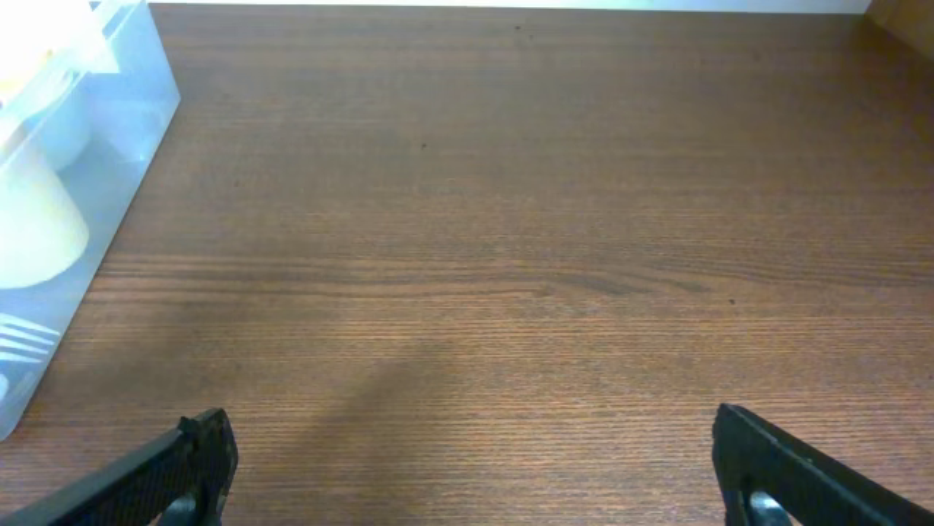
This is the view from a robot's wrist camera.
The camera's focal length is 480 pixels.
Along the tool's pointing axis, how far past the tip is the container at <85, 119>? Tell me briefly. I'd say 19.8 centimetres.
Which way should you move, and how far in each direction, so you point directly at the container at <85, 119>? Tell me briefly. Needs 21.3 centimetres to the left and 3.5 centimetres up to point at the container at <85, 119>.
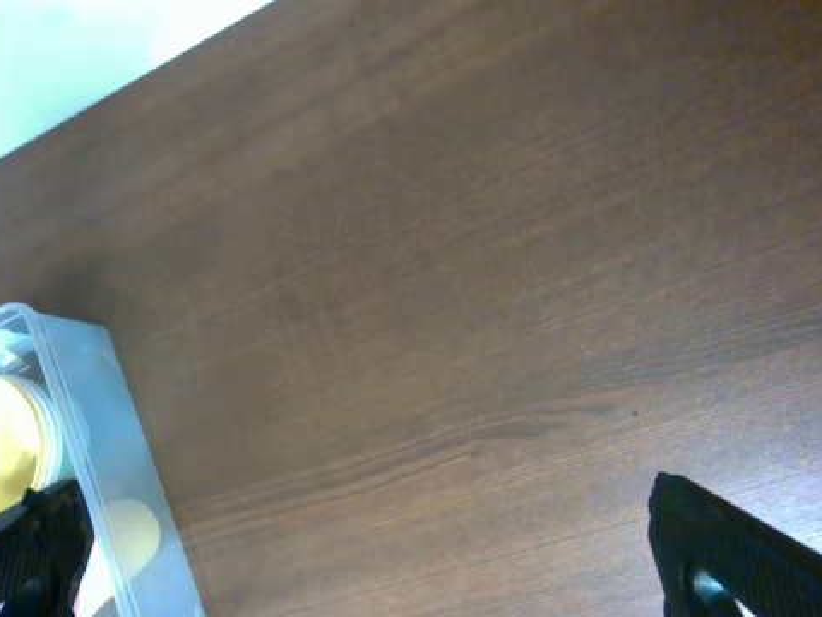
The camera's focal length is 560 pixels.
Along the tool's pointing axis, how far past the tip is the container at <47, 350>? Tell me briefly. I'd say 28.5 centimetres.
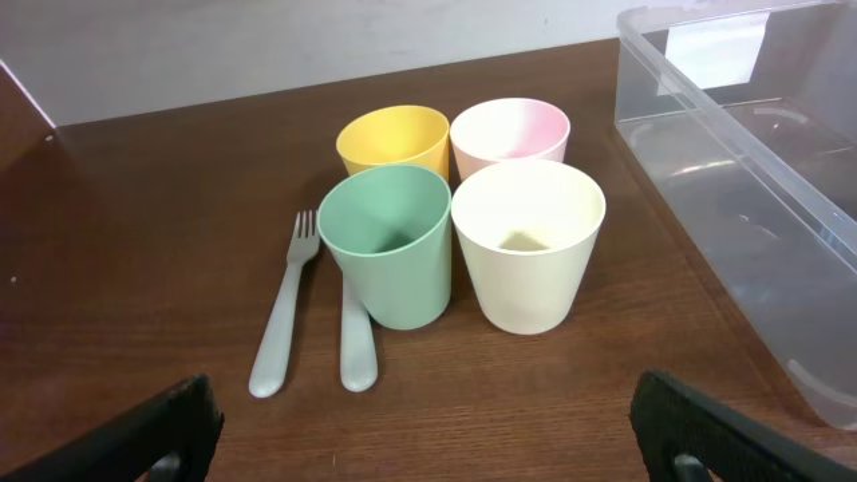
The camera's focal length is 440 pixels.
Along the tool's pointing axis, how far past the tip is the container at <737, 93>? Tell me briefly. I'd say 34.7 centimetres.
